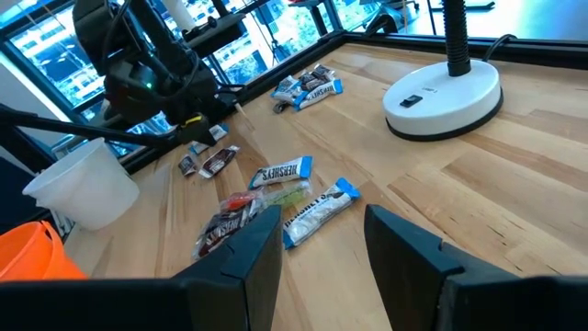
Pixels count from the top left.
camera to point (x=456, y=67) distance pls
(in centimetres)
It's roughly 34 centimetres from the lens.
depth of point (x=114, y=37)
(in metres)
0.42 metres, roughly.
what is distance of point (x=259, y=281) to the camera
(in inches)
Around 3 inches.
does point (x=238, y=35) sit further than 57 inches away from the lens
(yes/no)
no
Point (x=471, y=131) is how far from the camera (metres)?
The depth is 0.31 metres.
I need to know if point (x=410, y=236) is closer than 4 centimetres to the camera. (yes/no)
no
